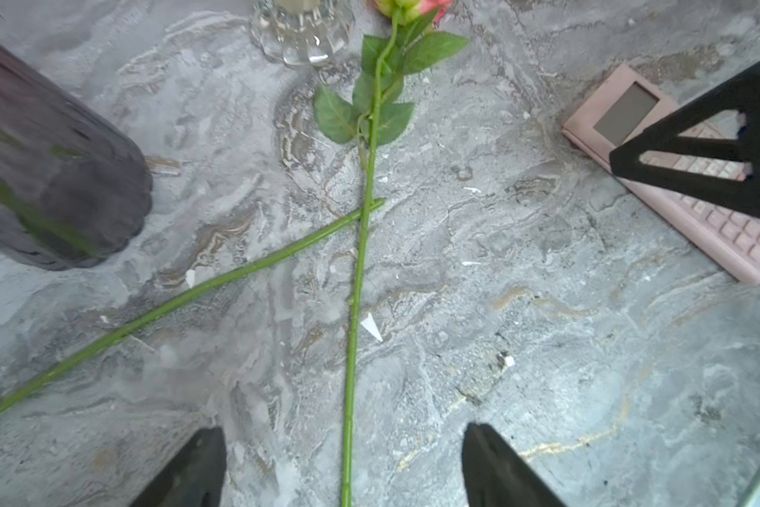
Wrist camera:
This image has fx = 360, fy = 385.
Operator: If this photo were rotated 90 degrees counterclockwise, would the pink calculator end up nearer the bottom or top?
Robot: top
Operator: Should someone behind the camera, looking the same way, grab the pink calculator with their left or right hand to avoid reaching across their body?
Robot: right
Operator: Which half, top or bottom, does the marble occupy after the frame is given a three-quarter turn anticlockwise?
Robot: bottom
